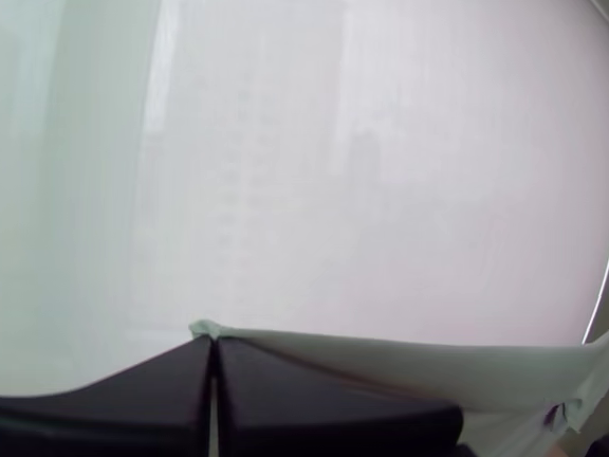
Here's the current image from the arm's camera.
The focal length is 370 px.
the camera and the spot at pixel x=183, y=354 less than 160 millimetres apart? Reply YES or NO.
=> YES
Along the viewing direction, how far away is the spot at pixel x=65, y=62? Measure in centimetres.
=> Approx. 34.6 centimetres
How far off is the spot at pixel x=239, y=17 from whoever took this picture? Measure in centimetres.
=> Approx. 39.7 centimetres
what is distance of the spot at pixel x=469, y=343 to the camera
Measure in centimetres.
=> Approx. 64.4 centimetres
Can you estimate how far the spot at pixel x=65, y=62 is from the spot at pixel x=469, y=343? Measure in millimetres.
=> Approx. 808 millimetres
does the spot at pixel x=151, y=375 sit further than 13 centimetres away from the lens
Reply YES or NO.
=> NO
